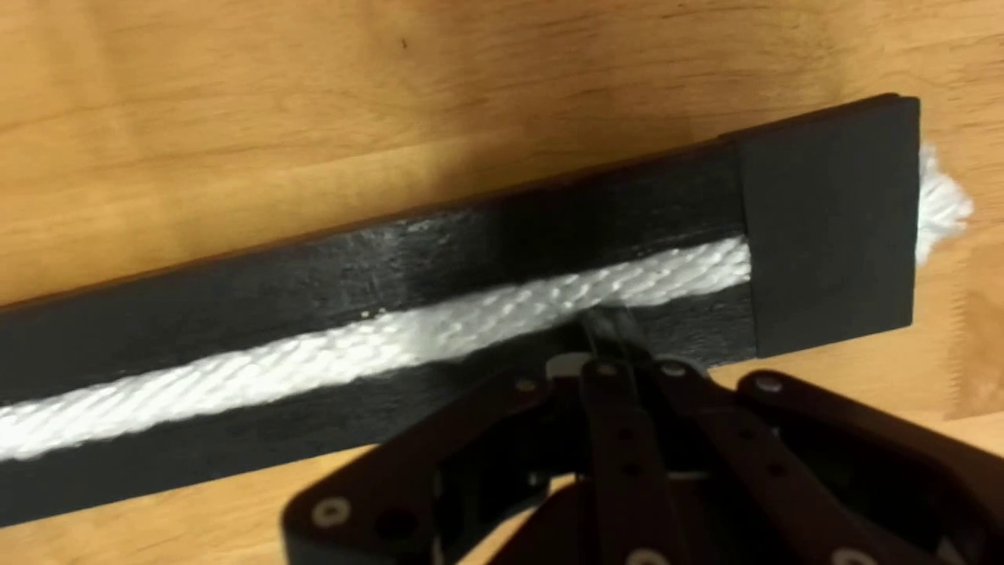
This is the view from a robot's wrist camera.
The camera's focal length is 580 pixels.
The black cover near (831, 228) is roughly 5.0 cm across.
